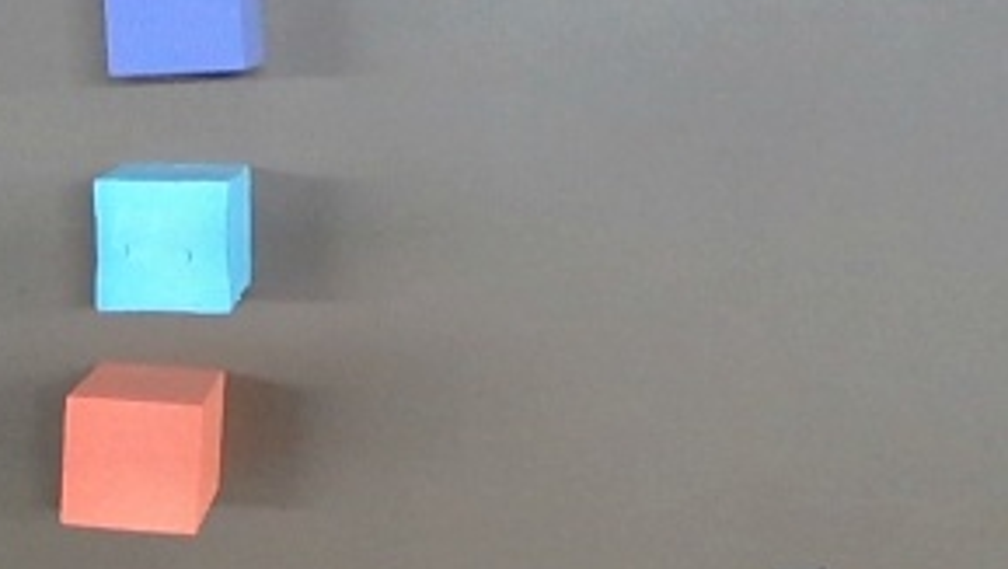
1. Of two statements, 'the orange block seen at (x=141, y=420) is left of the centre' and 'the orange block seen at (x=141, y=420) is right of the centre', which is true, the first or the second?
The first
2. If a waterline drawn on the image rose steadily from its bottom edge, which of the orange block seen at (x=141, y=420) or the blue block seen at (x=169, y=218) would it reach first?
The orange block
